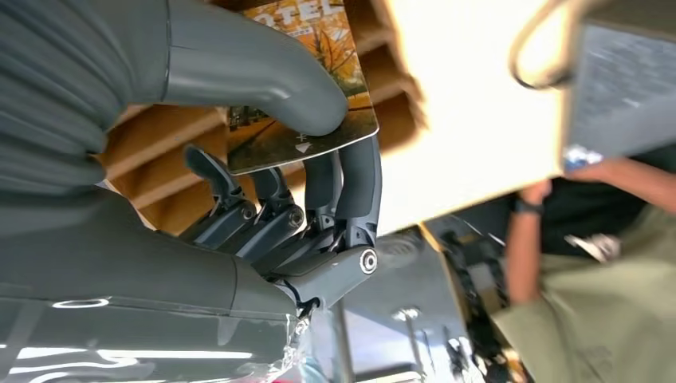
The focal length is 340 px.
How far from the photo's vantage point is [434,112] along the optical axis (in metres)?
0.357

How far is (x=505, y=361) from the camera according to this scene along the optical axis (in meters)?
1.683

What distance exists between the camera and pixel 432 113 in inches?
14.10
